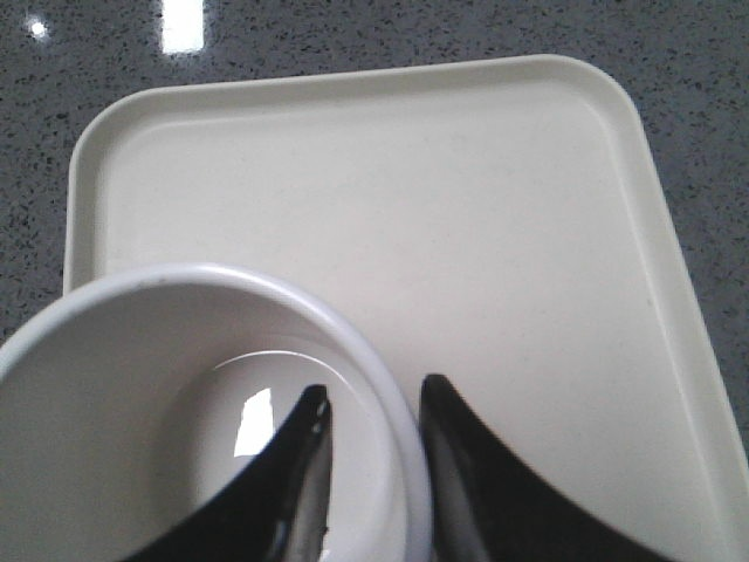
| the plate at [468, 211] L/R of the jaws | Right |
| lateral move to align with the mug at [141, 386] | 0.065 m to the left |
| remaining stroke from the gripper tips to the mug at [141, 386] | 0.036 m |
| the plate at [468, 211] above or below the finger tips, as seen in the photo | Above |
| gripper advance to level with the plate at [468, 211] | 0.124 m |
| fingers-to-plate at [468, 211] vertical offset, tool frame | 0.012 m up |
